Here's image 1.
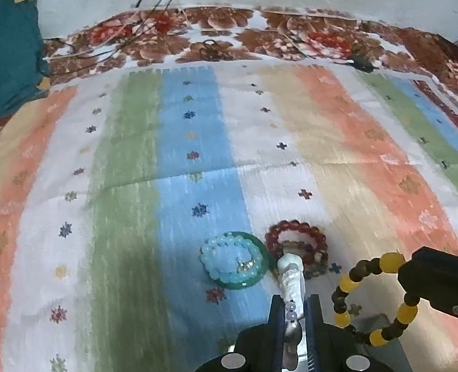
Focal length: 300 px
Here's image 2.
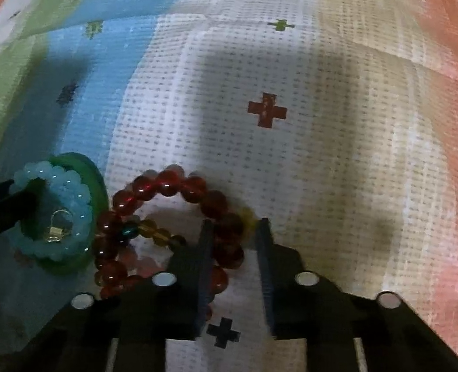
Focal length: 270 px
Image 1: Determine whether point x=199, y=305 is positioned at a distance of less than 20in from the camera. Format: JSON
{"result": true}
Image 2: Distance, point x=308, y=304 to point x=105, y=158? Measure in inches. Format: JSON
{"result_in": 5.0}
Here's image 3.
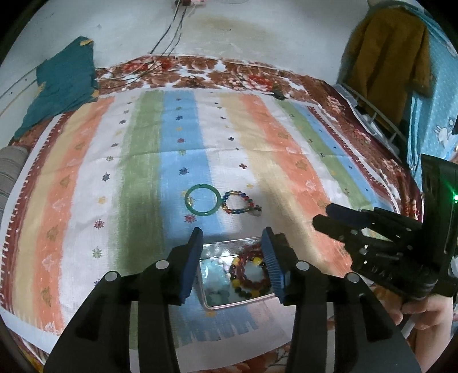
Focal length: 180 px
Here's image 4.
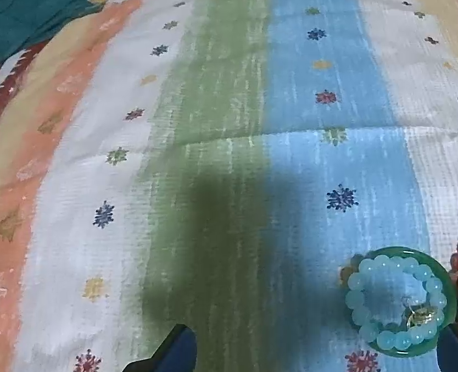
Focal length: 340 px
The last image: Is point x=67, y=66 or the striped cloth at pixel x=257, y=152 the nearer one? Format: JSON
{"result": "striped cloth at pixel x=257, y=152"}
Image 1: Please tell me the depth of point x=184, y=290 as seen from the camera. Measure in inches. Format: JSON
{"result_in": 11.9}
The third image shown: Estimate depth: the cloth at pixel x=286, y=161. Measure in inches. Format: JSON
{"result_in": 19.0}
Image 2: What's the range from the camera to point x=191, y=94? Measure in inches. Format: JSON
{"result_in": 5.6}
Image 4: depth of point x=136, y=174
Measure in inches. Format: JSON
{"result_in": 11.1}
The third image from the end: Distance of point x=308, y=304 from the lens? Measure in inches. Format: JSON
{"result_in": 2.8}
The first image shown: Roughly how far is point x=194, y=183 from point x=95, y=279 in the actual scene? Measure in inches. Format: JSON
{"result_in": 7.2}
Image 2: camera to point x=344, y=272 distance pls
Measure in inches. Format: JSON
{"result_in": 4.5}
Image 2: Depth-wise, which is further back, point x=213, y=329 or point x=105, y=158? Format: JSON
{"result": "point x=105, y=158"}
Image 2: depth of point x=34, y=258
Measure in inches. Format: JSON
{"result_in": 5.2}
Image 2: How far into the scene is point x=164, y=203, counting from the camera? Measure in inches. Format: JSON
{"result_in": 5.2}
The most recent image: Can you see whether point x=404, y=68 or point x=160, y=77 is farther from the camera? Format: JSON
{"result": "point x=160, y=77"}
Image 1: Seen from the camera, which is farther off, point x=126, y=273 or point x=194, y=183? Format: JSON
{"result": "point x=194, y=183"}
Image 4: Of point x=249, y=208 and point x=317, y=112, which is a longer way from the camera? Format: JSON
{"result": "point x=317, y=112"}
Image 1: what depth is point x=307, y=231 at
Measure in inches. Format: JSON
{"result_in": 14.0}
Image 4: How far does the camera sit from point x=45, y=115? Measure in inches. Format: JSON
{"result_in": 14.8}
